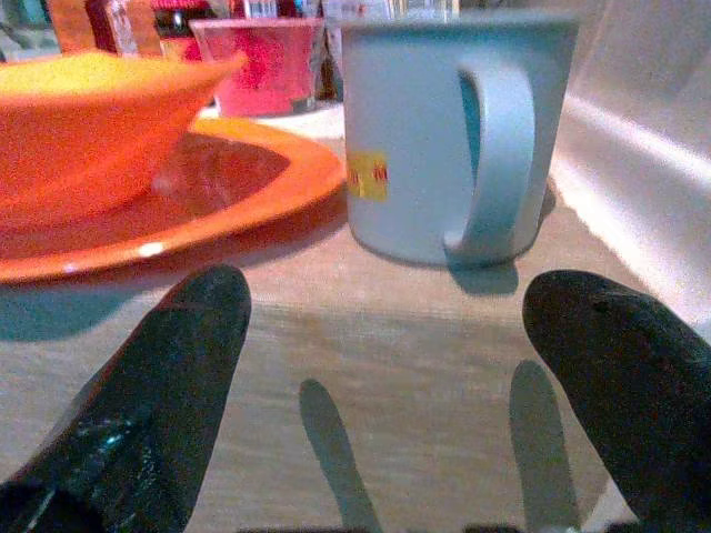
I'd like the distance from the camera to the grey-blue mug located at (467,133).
~13.0 centimetres.
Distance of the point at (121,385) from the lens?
~6.2 centimetres.
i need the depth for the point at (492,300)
~14.3 centimetres.
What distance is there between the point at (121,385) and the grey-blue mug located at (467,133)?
~10.8 centimetres.
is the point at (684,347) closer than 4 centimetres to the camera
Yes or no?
No.
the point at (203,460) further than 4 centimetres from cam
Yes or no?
Yes.
